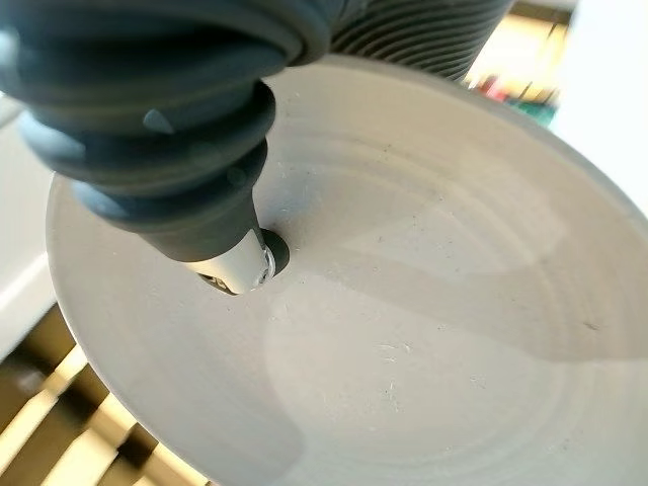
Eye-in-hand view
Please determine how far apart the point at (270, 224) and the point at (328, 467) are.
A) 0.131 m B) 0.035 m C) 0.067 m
A
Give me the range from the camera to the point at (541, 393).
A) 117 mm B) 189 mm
A
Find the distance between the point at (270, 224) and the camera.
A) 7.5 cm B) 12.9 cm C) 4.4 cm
B
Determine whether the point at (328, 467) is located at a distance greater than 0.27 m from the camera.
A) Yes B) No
B
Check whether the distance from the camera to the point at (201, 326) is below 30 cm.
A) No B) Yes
B
